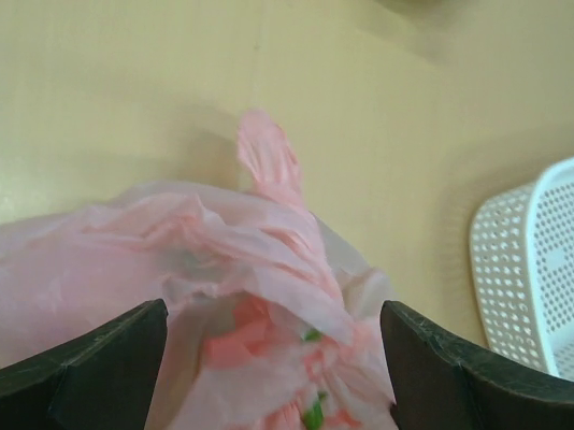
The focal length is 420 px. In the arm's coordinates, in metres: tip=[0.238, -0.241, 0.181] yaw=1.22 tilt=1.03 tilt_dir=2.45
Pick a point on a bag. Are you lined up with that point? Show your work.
Bag: pixel (283, 425)
Going straight down, the gripper lands at: (214, 304)
Error right in the picture ≈ 0.027 m
Error up in the picture ≈ -0.056 m
Picture right, in the arm's axes = (cos(yaw), sin(yaw)) = (cos(1.22), sin(1.22)) = (0.344, 0.939)
Picture up, in the arm's axes = (-sin(yaw), cos(yaw)) = (-0.939, 0.344)
Move = error right · picture right + error up · picture up = 0.027 · (0.344, 0.939) + (-0.056) · (-0.939, 0.344) = (0.062, 0.006) m
Goal = tip + move = (0.238, -0.241) + (0.062, 0.006) = (0.300, -0.235) m
Length of the move = √(0.062² + 0.006²) = 0.062 m
Lined up (within 0.02 m)? 0.062 ≥ 0.02, so no
